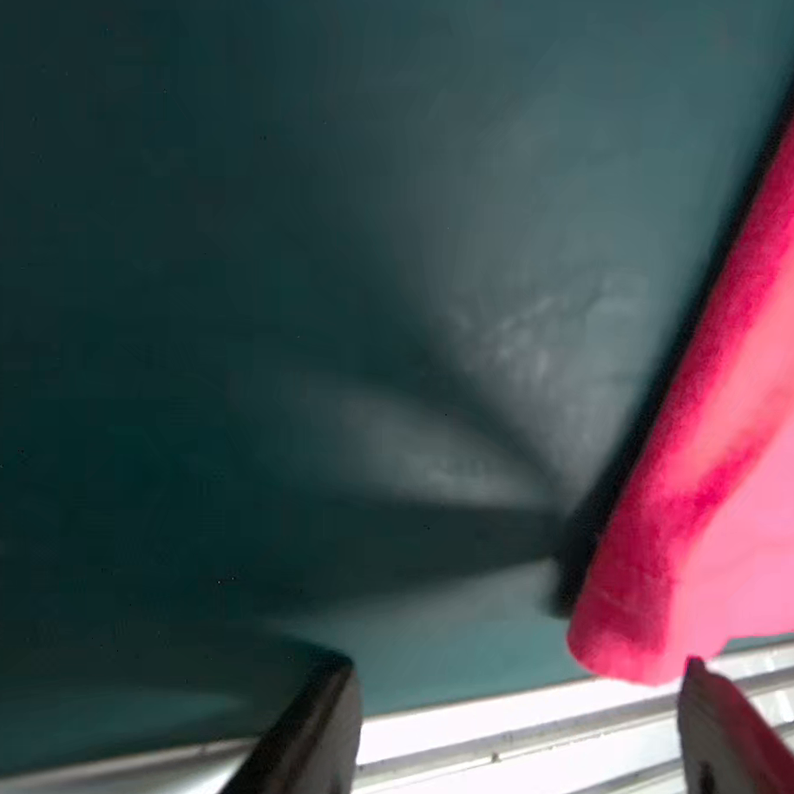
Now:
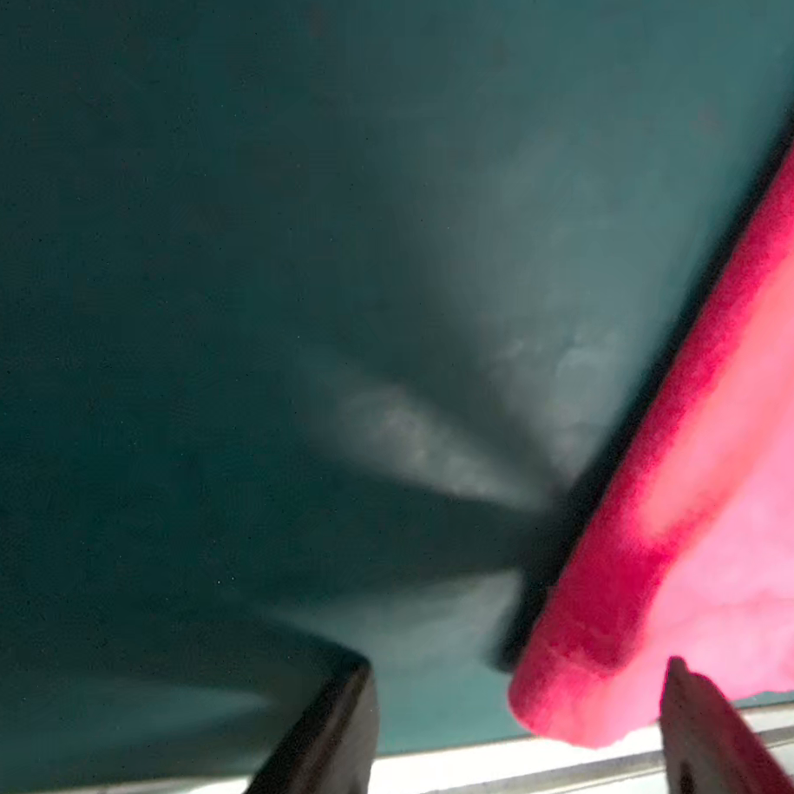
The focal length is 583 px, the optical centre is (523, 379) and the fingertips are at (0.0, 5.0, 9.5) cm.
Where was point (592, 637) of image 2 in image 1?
[644, 580]
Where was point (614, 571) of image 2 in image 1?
[662, 516]
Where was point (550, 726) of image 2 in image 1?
[610, 667]
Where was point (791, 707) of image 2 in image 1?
out of view
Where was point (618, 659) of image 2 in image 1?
[672, 601]
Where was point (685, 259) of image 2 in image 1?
[715, 195]
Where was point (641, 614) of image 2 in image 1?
[692, 556]
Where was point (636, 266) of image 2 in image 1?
[655, 211]
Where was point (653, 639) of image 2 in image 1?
[708, 579]
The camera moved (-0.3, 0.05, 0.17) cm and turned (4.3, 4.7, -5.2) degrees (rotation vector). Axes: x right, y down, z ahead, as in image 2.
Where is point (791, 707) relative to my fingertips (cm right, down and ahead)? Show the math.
Same point in image 1: out of view, so can't triangulate
Depth ≈ 19.6 cm
Right of the camera ≈ 9.1 cm
Down from the camera ≈ 10.4 cm
Offset = (right, down, depth) - fingertips = (9.1, 10.4, 19.6) - (0.0, 5.0, 9.5) = (9.1, 5.4, 10.1) cm
Would the fingertips close on that exact spot? no
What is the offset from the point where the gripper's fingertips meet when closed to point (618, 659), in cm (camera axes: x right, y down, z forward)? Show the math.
Same point in image 1: (672, 601)
Lens distortion: small, but non-square pixels can throw off triangulation
Depth ≈ 10.8 cm
Right of the camera ≈ 1.8 cm
Down from the camera ≈ 4.9 cm
Offset = (right, down, depth) - fingertips = (1.8, 4.9, 10.8) - (0.0, 5.0, 9.5) = (1.8, -0.1, 1.3) cm
Would the fingertips close on that exact spot? maybe
